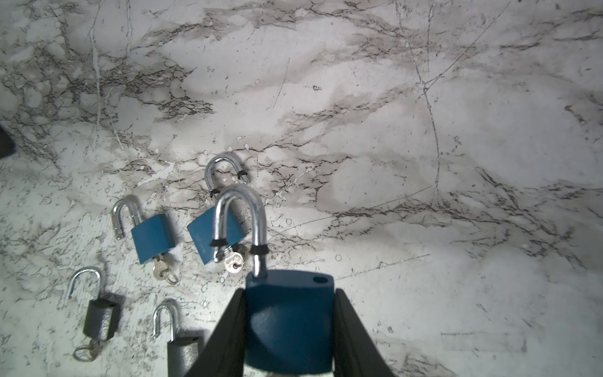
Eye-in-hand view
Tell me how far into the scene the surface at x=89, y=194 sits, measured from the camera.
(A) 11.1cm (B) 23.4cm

B

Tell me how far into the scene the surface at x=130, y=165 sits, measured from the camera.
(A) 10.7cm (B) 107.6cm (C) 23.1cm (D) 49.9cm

C

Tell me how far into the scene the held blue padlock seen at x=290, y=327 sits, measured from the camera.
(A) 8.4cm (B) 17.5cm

A

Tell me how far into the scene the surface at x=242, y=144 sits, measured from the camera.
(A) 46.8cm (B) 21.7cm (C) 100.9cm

B

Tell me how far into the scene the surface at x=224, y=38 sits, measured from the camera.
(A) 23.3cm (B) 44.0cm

A

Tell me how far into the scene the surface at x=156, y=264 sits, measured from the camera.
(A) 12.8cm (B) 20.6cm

B

